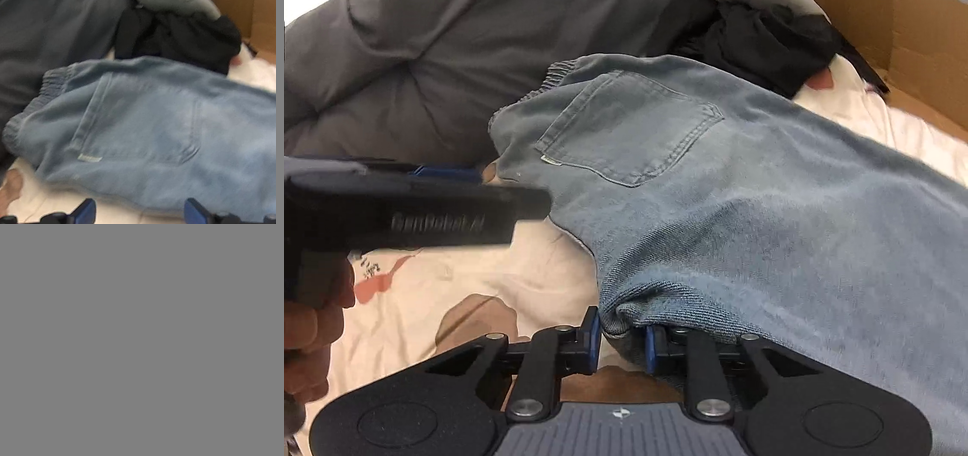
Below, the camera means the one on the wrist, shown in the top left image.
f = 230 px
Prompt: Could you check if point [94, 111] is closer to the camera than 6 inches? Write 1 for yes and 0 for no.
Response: 0

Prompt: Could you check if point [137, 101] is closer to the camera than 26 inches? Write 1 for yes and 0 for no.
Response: 1

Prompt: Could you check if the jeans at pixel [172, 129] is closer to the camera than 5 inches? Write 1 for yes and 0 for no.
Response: 0

